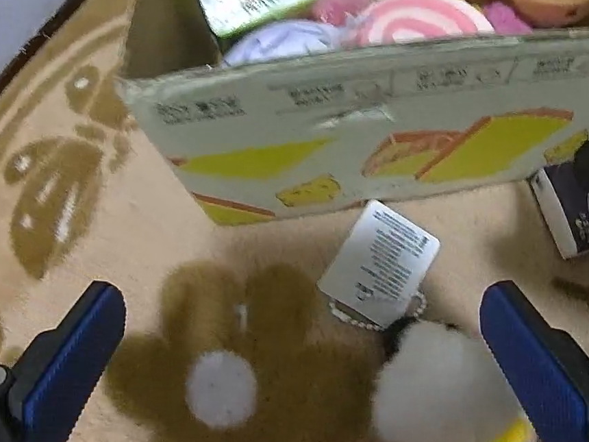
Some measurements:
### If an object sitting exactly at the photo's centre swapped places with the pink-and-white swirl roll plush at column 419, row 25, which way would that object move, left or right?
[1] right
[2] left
[1]

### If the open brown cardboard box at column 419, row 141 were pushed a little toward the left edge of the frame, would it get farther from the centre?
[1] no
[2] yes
[1]

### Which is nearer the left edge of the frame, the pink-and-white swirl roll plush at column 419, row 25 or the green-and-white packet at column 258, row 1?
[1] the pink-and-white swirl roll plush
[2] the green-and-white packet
[2]

